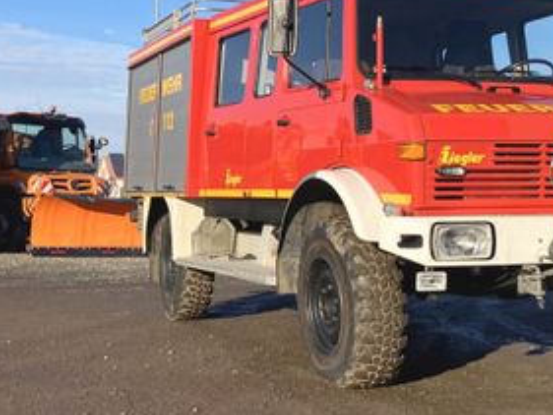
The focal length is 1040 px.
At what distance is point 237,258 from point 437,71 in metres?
2.87

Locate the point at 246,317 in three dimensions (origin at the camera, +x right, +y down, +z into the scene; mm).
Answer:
(-273, 1044, 10157)

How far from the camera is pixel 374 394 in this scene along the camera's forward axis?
645 cm

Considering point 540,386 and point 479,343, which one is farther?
point 479,343

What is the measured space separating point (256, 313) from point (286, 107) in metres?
3.44

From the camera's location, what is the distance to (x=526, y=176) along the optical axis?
595 centimetres

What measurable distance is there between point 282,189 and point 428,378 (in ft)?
5.52

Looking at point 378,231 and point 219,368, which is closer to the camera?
point 378,231

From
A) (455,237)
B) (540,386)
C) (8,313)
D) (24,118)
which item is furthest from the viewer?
(24,118)

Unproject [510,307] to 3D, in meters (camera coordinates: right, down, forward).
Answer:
(2.42, 1.04, 10.75)

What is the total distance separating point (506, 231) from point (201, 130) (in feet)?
13.2

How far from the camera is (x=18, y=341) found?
341 inches

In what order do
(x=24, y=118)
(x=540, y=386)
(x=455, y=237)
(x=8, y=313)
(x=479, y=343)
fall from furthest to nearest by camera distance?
1. (x=24, y=118)
2. (x=8, y=313)
3. (x=479, y=343)
4. (x=540, y=386)
5. (x=455, y=237)

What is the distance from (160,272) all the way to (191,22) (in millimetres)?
2456

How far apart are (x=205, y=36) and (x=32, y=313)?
3.29 m

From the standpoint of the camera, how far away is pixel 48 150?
65.4ft

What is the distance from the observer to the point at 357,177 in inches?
247

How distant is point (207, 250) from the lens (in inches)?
358

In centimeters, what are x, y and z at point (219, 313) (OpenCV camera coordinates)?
(-55, 104, 1051)

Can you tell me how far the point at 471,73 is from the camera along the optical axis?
22.2ft

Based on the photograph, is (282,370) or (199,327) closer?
(282,370)

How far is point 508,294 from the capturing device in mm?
6575

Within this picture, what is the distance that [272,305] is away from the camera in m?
11.0
